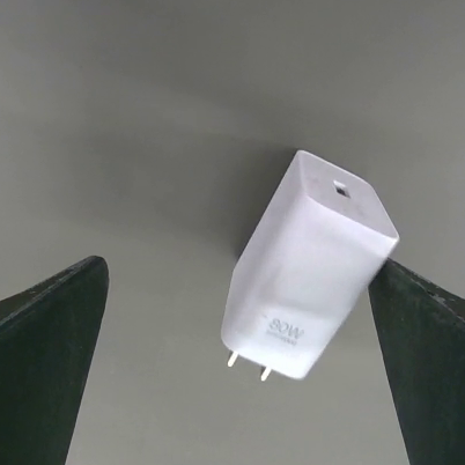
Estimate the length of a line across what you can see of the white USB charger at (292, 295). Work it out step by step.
True size ≈ 7.2 cm
Opposite edges: (257, 362), (357, 177)
Apparent size = √((357 - 257)² + (362 - 177)²) = 210 px
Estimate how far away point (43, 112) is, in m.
0.173
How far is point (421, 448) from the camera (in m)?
0.105
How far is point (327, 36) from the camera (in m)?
0.156
